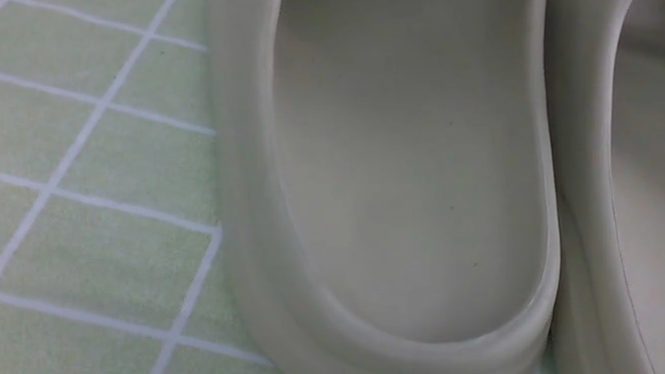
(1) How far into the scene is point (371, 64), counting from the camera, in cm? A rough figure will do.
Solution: 30 cm.
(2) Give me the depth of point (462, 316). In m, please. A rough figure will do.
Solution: 0.23 m.
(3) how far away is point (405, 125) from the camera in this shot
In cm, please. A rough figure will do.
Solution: 28 cm.
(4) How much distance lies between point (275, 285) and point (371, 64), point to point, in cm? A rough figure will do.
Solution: 11 cm.
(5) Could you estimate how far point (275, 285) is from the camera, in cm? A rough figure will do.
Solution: 22 cm.
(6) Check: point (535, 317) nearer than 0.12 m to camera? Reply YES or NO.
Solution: NO.
